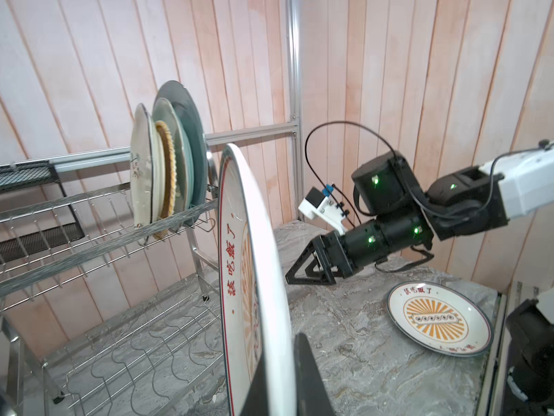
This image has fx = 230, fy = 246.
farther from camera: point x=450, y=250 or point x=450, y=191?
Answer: point x=450, y=250
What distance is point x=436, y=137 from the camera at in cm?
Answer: 64.0
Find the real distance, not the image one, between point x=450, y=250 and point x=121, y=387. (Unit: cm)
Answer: 88.2
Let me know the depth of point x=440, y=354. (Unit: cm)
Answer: 43.6
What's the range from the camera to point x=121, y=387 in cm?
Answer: 44.9
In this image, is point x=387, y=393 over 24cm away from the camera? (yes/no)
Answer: Yes
